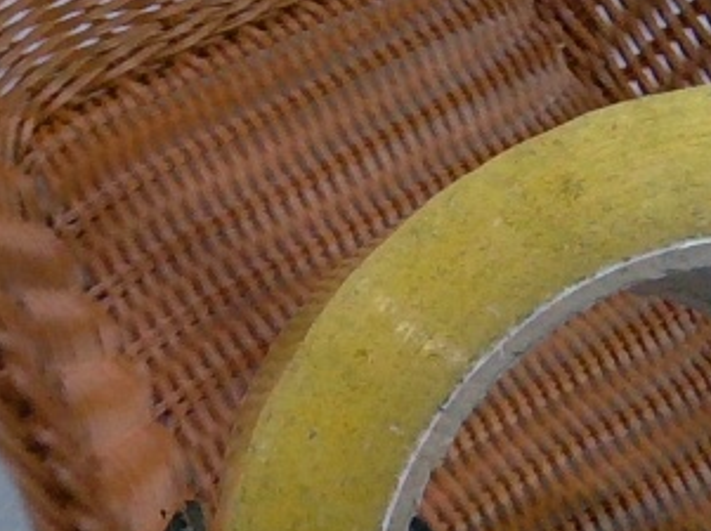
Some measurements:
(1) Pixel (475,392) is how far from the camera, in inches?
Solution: roughly 3.7 inches
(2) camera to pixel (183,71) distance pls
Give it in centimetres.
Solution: roughly 27.8 centimetres
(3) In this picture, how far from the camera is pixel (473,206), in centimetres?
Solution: roughly 9.7 centimetres
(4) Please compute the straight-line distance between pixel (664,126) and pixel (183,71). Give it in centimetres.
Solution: roughly 20.0 centimetres
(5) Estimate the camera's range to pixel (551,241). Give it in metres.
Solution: roughly 0.097 metres
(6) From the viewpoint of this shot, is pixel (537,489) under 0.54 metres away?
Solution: yes
